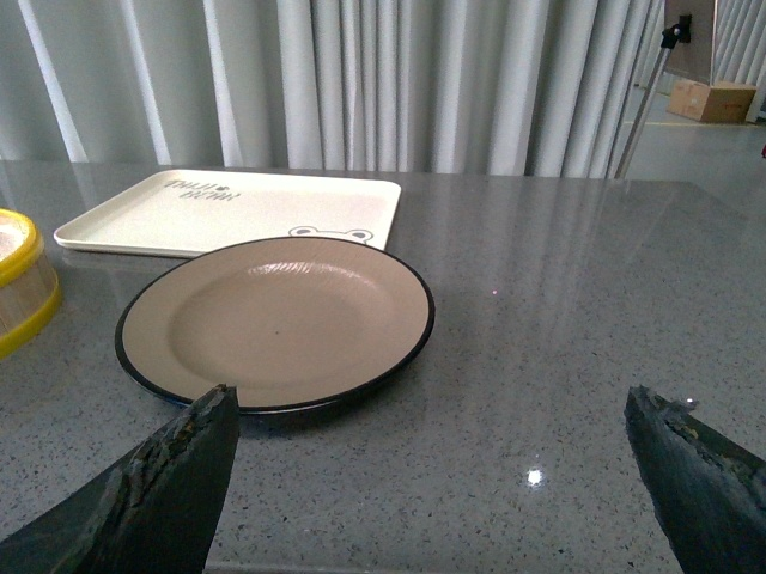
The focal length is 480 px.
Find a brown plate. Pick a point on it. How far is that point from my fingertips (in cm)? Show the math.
Where the fingertips would meet: pixel (421, 400), depth ≈ 10.0 cm
Brown plate: pixel (274, 318), depth ≈ 38.7 cm
Forward = object depth - fingertip depth = 38.7 - 10.0 = 28.7 cm
Right of the fingertips ≈ -9.6 cm
Down from the fingertips ≈ -0.2 cm
Distance = √(forward² + right² + down²) = √(28.7² + (-9.6)² + (-0.2)²) = 30.3 cm
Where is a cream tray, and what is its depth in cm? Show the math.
Pixel: (226, 209)
Edges: (84, 214), (394, 214)
Size in the image = 394 - 84 = 310 px
Real size ≈ 38.7 cm
Distance = focal length × real size / size in the image = 480 × 38.7 / 310 = 59.9 cm
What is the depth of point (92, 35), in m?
0.738
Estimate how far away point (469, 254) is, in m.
0.539
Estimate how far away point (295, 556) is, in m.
0.237
